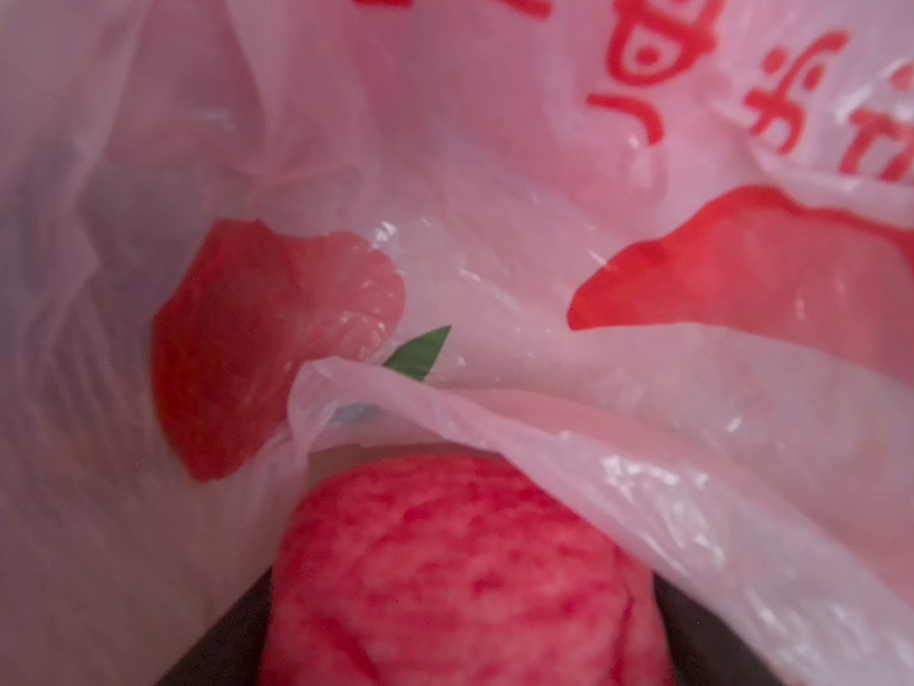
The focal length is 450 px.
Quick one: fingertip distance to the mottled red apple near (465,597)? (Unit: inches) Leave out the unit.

1.4

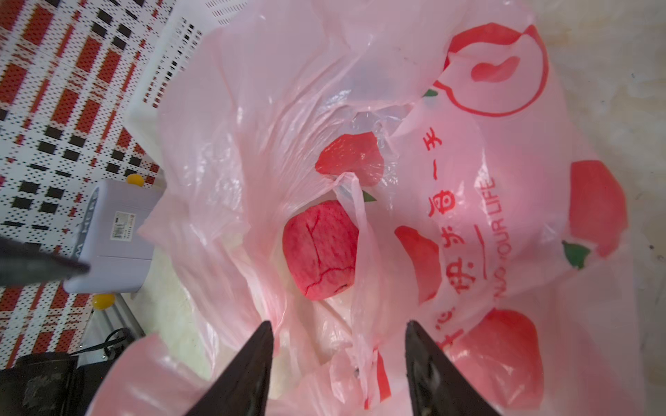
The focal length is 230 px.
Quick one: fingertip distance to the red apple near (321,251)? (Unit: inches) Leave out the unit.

3.4

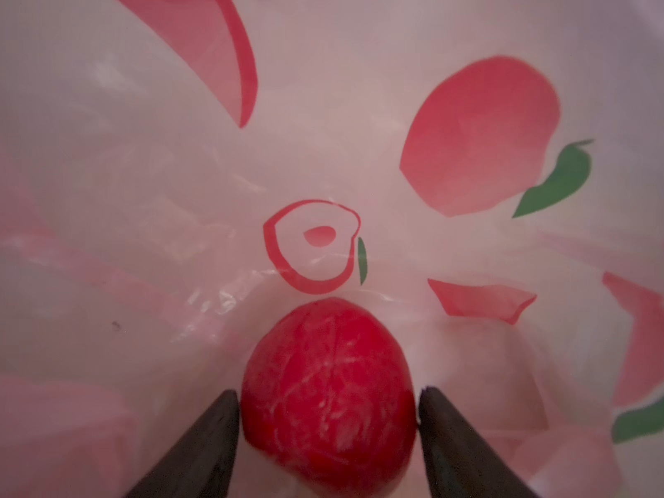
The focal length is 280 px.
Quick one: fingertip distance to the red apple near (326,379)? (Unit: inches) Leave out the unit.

0.8

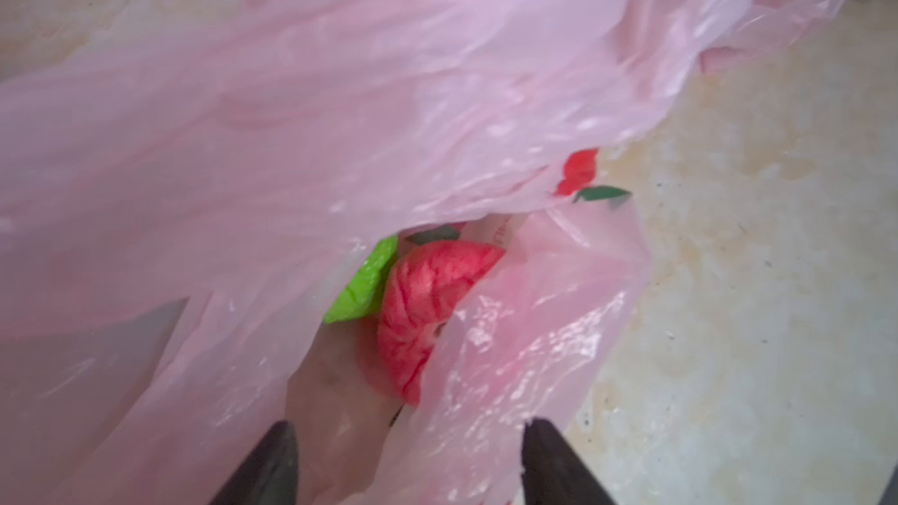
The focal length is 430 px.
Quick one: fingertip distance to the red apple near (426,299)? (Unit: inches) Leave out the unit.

2.7

